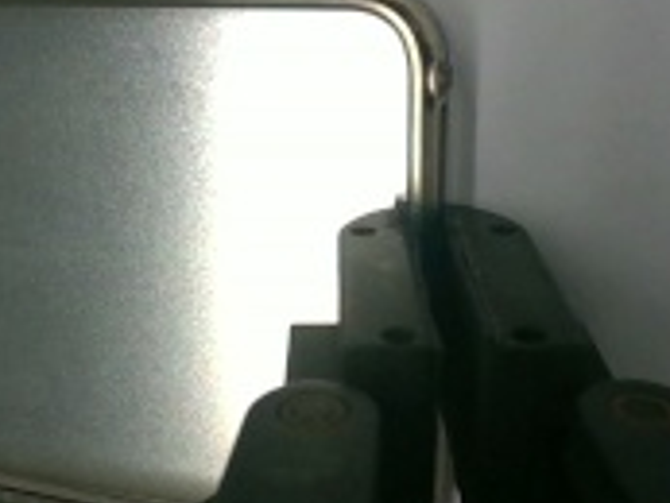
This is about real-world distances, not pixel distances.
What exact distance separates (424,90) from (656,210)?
0.03m

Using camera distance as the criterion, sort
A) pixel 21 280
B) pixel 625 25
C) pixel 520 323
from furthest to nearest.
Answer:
1. pixel 21 280
2. pixel 625 25
3. pixel 520 323

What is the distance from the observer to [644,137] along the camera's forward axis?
97mm

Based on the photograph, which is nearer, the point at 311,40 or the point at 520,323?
the point at 520,323

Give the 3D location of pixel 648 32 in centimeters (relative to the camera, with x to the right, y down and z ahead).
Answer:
(3.6, -2.5, 9.4)

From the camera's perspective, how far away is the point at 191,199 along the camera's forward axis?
0.10 metres

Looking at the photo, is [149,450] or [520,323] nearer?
[520,323]

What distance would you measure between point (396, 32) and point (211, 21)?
2.3 centimetres

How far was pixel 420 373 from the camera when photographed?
7.2 centimetres

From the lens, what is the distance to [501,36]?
100 millimetres

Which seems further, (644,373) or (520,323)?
(644,373)

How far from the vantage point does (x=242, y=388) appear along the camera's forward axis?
112mm

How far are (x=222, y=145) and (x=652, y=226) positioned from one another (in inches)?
2.06

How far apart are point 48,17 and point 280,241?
4.1 cm

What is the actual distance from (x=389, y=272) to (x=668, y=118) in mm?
40

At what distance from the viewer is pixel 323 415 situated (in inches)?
2.62

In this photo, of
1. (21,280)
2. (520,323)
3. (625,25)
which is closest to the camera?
(520,323)

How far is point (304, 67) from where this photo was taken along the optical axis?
96mm

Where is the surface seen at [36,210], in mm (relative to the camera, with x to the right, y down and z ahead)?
(-40, -6, 113)

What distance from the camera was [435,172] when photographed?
0.10 metres

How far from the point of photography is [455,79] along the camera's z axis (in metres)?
0.10

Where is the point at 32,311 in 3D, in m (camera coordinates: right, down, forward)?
(-0.043, 0.008, 0.119)

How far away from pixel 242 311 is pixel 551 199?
1.62 inches
